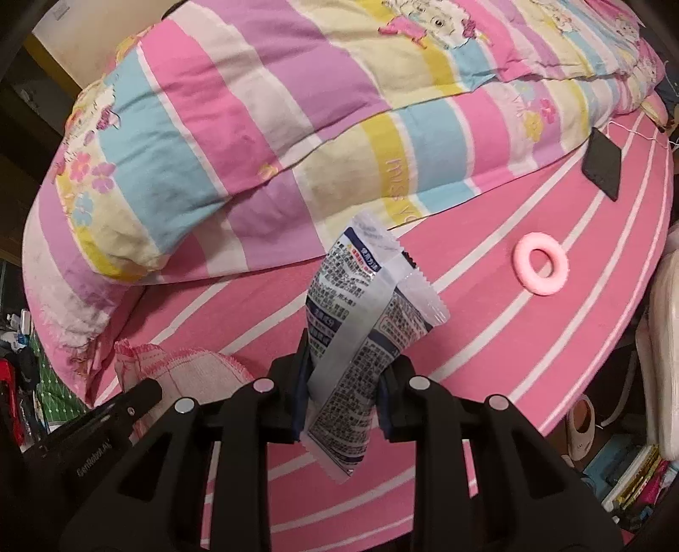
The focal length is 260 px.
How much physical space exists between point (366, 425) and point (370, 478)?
15.1 centimetres

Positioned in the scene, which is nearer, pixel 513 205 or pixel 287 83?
pixel 287 83

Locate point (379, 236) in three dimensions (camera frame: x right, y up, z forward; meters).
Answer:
(0.014, 0.012, 0.090)

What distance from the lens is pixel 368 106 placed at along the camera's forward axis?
0.21m

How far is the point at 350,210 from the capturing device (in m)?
0.25

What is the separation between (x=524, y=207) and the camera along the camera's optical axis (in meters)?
0.23

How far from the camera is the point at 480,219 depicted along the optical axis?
235 mm

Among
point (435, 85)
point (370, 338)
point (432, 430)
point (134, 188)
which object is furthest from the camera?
point (435, 85)

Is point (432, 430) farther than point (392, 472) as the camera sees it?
No

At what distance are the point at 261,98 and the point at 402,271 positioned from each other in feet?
0.68

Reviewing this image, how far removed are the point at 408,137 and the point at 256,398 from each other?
24.2 centimetres

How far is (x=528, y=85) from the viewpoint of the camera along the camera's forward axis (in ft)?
0.67

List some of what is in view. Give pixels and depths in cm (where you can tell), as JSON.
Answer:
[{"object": "pink ring", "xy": [540, 263]}, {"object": "cloth", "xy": [183, 365]}, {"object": "striped pastel quilt", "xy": [275, 119], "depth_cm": 19.5}]

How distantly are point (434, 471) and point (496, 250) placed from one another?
230mm

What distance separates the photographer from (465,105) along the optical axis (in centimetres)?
21.5

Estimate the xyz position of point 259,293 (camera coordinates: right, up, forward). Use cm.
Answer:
(-7.9, -2.2, 24.6)

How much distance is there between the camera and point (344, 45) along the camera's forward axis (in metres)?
0.19

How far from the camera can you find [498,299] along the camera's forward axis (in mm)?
207
